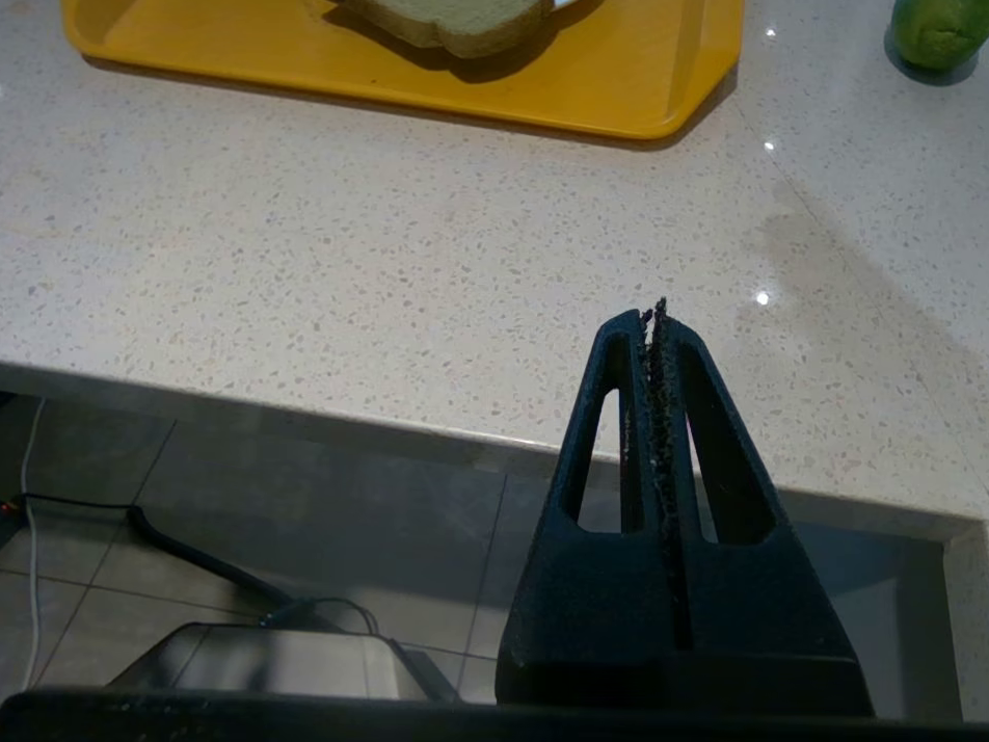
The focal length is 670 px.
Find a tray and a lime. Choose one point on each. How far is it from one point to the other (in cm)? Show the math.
Tray: at (580, 87), depth ≈ 40.5 cm
Lime: at (942, 25), depth ≈ 41.1 cm
Offset across the image ≈ 23.0 cm
Depth offset = 41.1 − 40.5 = 0.6 cm
Total distance = √(offset across the image² + depth offset²) = √(23.0² + 0.6²) = 23.0 cm
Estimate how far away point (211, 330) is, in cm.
30.7
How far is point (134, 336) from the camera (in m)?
0.304
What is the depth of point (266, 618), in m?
1.046
